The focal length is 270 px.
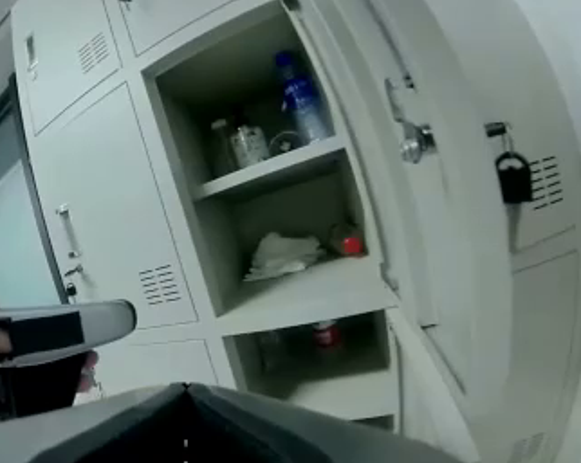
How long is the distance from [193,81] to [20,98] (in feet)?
1.372

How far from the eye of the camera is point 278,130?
70.6cm

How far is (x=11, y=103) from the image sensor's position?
3.941 ft

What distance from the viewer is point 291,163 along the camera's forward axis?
423mm

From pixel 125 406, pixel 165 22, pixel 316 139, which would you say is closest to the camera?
pixel 125 406

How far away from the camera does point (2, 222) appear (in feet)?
4.173

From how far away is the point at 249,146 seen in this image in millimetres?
556

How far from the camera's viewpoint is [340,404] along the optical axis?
1.588ft

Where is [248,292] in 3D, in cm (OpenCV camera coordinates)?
(-7.5, 11.5, 50.4)

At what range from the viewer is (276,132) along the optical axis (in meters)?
0.708

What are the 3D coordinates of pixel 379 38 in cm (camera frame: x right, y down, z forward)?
(6.3, -11.7, 16.0)

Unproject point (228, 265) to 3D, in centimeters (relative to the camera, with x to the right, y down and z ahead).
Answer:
(-11.8, 6.7, 52.3)

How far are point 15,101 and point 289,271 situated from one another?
7.121 ft

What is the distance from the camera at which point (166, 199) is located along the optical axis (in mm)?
381

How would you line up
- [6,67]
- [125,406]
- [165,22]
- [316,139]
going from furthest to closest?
[6,67]
[316,139]
[165,22]
[125,406]

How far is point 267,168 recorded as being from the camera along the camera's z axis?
0.424 m

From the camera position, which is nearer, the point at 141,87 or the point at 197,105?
the point at 141,87

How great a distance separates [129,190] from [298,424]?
425 mm

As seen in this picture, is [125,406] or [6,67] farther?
[6,67]

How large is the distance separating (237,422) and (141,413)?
0.031 m

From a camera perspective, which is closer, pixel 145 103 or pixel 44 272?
pixel 145 103

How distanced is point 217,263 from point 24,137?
1860 mm

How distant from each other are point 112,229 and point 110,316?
0.330 meters
